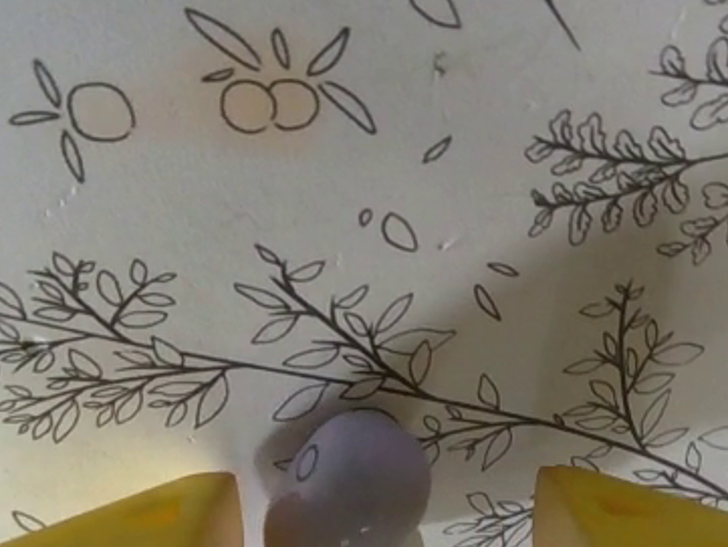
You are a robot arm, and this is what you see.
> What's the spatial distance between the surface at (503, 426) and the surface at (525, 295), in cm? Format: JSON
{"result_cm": 2.0}
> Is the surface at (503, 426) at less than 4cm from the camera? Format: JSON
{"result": false}
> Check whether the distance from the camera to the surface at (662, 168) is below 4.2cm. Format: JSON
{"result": false}
